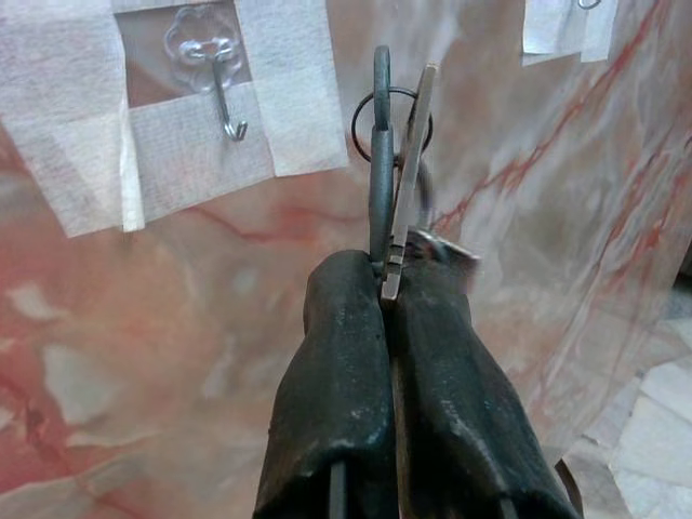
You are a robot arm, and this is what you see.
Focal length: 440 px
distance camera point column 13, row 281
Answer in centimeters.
Around 12.3 cm

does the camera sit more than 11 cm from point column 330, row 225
Yep

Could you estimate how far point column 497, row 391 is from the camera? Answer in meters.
Around 0.062 m

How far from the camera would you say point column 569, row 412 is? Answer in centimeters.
Around 57.5 cm

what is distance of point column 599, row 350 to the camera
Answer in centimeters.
Around 54.8 cm

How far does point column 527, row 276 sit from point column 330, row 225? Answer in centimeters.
Around 20.4 cm

